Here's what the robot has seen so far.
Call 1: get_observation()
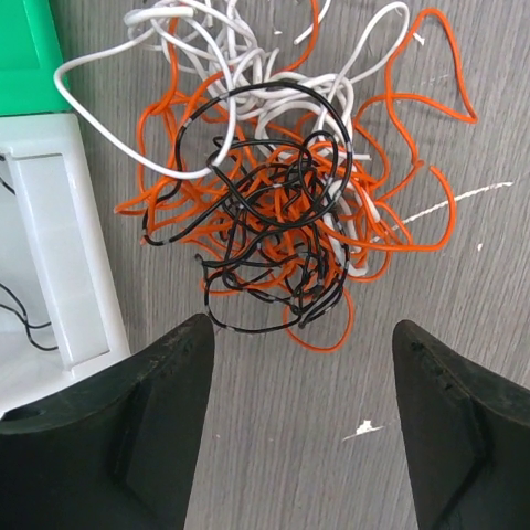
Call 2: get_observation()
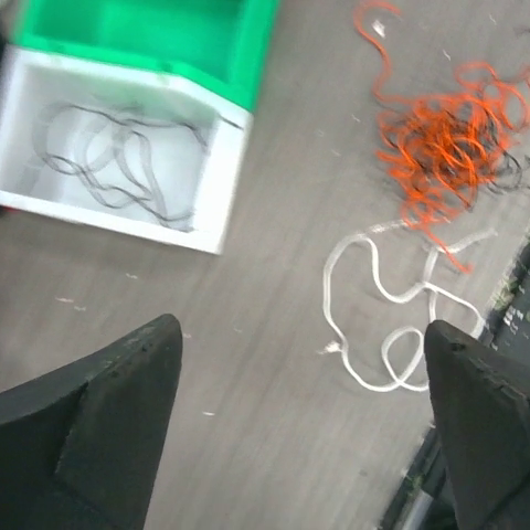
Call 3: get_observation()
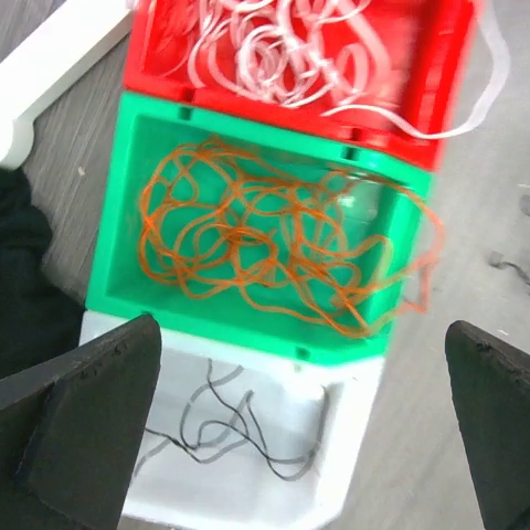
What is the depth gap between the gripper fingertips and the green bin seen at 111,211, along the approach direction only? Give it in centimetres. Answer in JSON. {"result_cm": 10.5}
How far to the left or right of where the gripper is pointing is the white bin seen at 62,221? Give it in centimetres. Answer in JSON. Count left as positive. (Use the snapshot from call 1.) {"left_cm": 10.0}
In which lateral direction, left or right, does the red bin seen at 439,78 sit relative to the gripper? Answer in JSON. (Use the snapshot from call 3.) {"result": "right"}
